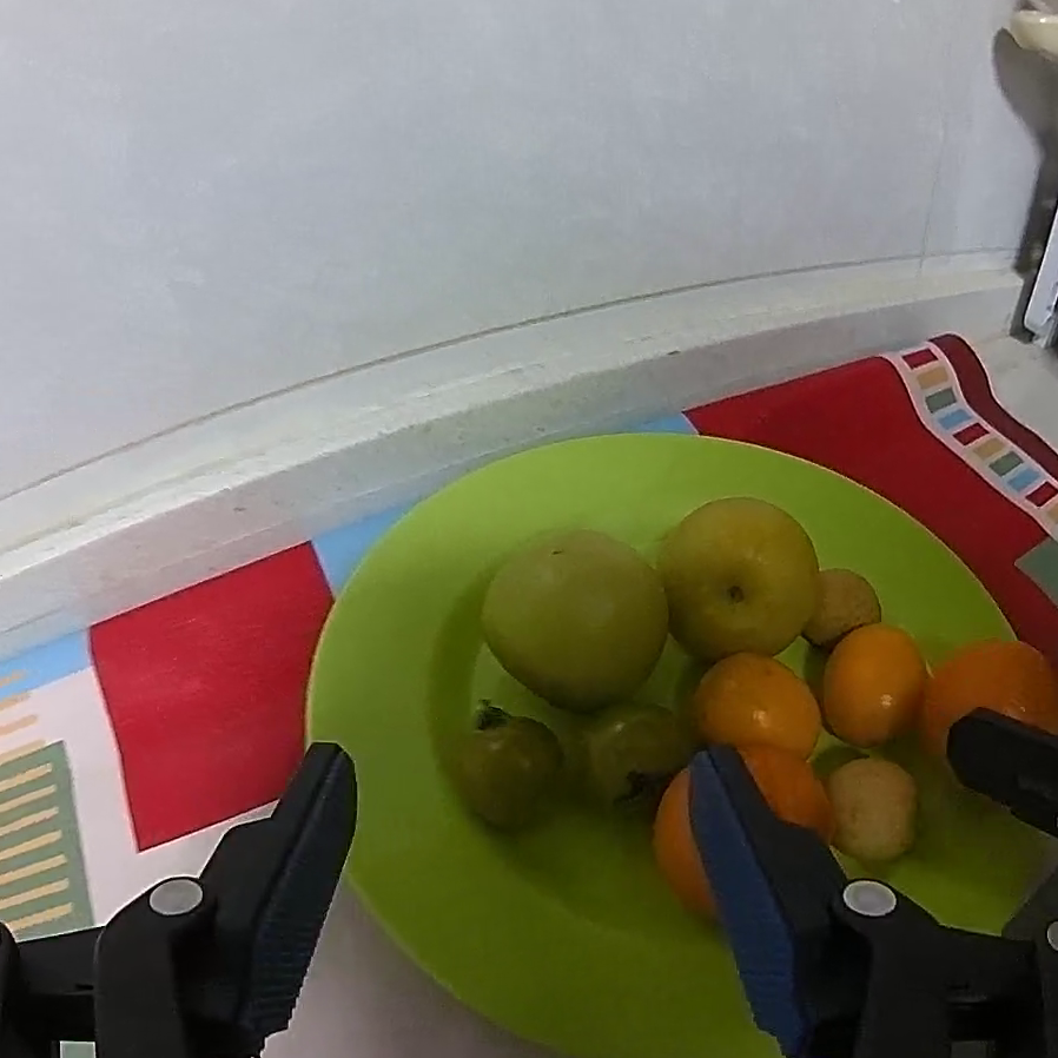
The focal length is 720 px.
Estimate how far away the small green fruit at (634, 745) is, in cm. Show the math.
Physical size ≈ 2.9 cm
Edges: (591, 802), (663, 709)
Size in the image = √((663 − 591)² + (802 − 709)²) = 118 px
Depth = focal length × physical size / size in the image = 720 × 2.9 / 118 = 17.7 cm
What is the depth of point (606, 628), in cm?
17.8
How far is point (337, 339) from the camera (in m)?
0.224
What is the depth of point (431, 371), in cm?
24.7
